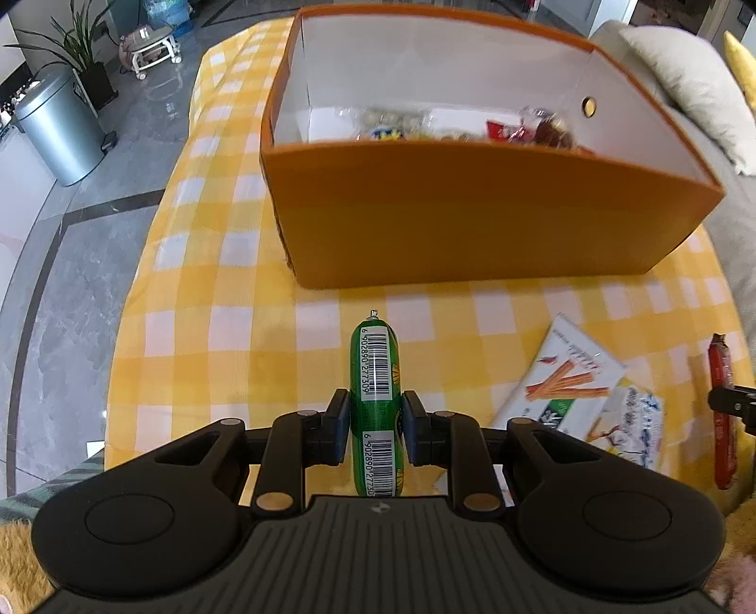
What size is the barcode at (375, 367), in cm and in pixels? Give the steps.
True span ≈ 3.1 cm
Edge pixels: (374, 326), (376, 400)
Apparent span = sqrt((376 - 374)^2 + (400 - 326)^2) = 74 px
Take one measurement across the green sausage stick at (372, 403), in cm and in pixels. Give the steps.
True span ≈ 1.8 cm
Edge pixels: (354, 404), (399, 402)
Apparent span = sqrt((399 - 354)^2 + (404 - 402)^2) = 45 px
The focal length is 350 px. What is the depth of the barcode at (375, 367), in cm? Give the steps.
Depth = focal length * true span / apparent span = 350 * 3.1 / 74 = 14.7 cm
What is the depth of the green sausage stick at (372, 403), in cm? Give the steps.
Depth = focal length * true span / apparent span = 350 * 1.8 / 45 = 14.0 cm
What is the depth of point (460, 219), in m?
0.169
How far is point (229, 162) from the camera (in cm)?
27.1
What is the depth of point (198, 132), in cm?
29.0
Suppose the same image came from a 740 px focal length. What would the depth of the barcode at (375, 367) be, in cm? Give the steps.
Depth = focal length * true span / apparent span = 740 * 3.1 / 74 = 31.0 cm
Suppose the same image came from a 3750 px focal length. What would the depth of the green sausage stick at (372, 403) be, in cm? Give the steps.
Depth = focal length * true span / apparent span = 3750 * 1.8 / 45 = 150.0 cm
